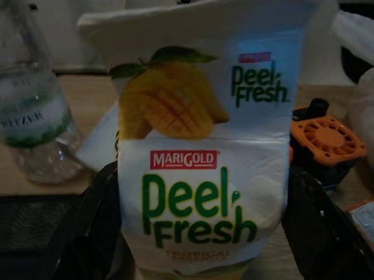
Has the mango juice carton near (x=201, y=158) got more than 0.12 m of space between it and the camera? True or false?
false
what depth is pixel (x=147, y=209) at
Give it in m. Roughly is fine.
about 0.08 m
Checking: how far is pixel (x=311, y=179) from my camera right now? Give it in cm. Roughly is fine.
about 8 cm
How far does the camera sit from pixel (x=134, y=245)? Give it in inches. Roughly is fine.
about 4 in
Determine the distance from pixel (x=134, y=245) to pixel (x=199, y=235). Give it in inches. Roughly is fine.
about 1 in
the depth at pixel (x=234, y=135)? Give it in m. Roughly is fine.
about 0.08 m
